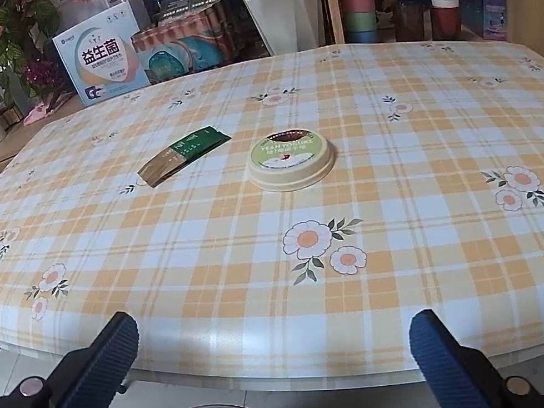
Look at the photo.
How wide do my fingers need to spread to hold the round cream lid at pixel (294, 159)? I'd estimate 8.5 cm.
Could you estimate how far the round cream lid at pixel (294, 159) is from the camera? 31.6 cm or so.
